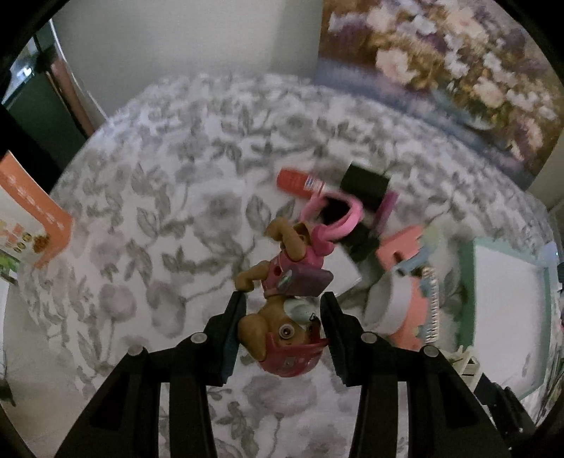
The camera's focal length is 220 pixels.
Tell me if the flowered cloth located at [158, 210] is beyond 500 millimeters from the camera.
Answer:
No
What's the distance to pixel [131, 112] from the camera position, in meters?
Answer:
Estimated at 0.365 meters.
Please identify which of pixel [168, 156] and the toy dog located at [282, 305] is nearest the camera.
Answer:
The toy dog located at [282, 305], I think.
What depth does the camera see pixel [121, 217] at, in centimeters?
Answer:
Pixel [121, 217] sits about 23.9 centimeters away.
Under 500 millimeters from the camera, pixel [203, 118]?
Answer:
Yes
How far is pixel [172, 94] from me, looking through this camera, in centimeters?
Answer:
Estimated at 37.7 centimeters.
